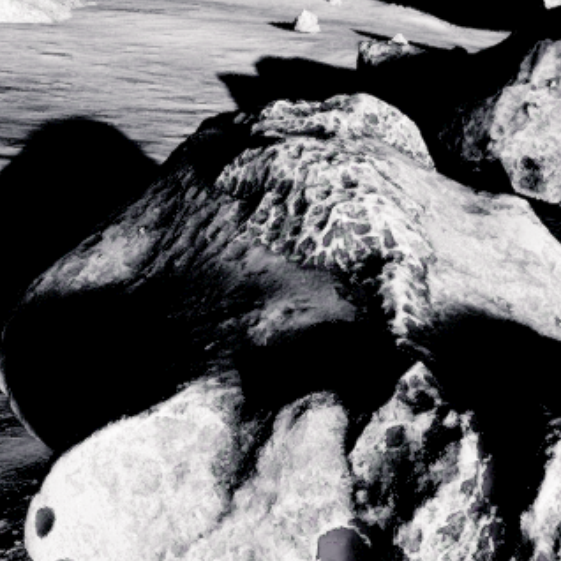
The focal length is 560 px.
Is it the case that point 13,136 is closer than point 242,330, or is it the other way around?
point 242,330

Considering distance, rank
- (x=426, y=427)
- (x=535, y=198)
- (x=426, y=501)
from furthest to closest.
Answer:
(x=535, y=198)
(x=426, y=427)
(x=426, y=501)

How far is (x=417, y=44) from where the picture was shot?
4486 centimetres

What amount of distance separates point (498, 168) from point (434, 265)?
11212mm

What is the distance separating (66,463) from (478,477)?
1875 millimetres

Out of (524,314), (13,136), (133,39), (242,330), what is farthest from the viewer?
(133,39)

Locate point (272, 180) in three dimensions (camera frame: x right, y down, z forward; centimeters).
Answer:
(-4, -76, 415)

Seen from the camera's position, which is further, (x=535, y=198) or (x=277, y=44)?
(x=277, y=44)

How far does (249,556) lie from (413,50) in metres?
19.5

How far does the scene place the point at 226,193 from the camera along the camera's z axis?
451 cm

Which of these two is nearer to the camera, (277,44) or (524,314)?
(524,314)

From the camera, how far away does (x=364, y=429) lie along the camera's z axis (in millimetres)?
2330

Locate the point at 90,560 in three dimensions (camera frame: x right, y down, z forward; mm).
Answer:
(-792, 1181, 2825)

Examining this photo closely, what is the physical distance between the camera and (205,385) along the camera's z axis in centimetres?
292

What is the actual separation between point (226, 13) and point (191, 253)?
178 feet

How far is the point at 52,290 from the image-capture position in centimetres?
497

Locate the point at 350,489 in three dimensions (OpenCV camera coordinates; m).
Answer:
(0.29, 0.79, 2.32)

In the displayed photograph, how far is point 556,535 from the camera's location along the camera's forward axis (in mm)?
1786

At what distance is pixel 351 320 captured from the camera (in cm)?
312

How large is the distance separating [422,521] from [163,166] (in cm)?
458

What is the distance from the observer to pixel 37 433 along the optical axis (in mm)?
4558

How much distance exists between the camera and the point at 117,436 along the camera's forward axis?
2.81 meters

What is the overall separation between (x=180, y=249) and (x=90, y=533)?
6.92ft
